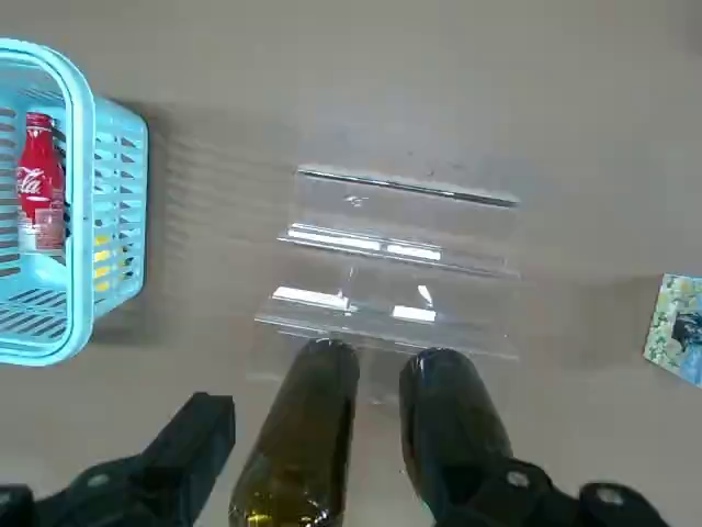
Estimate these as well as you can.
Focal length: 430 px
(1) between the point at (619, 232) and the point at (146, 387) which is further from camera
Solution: point at (146, 387)
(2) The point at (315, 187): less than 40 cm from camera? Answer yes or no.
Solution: No.
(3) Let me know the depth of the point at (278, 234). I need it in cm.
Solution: 58.5
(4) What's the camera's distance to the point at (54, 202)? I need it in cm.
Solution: 56.4
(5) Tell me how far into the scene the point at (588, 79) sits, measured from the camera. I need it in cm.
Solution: 52.5
